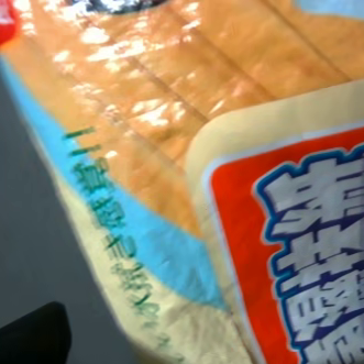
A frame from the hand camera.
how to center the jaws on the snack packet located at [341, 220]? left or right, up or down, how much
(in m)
0.02 right, 0.04 up
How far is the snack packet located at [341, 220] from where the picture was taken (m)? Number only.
0.07
